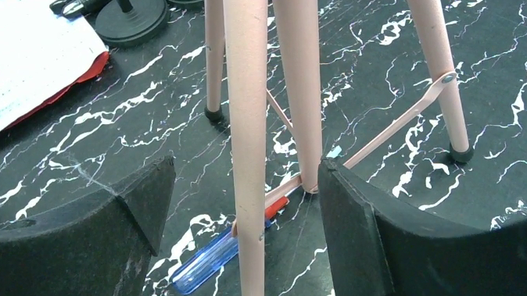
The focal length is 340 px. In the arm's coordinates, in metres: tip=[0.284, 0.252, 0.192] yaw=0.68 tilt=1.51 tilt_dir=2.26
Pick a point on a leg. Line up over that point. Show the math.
Leg: pixel (436, 37)
Spot straight below the gripper: (243, 163)
Error right in the image ≈ 0.104 m
Error up in the image ≈ 0.068 m
Image right, in the arm's axes = (cos(yaw), sin(yaw)) = (cos(0.68), sin(0.68)) = (0.778, 0.629)
Image up, in the arm's axes = (-sin(yaw), cos(yaw)) = (-0.629, 0.778)
Move = error right × image right + error up × image up = 0.104 × (0.778, 0.629) + 0.068 × (-0.629, 0.778) = (0.038, 0.118) m
New position = tip + move = (0.284, 0.252) + (0.038, 0.118) = (0.322, 0.370) m
Length of the move = √(0.038² + 0.118²) = 0.124 m
Already lined up (within 0.02 m)? 0.124 ≥ 0.02, so no
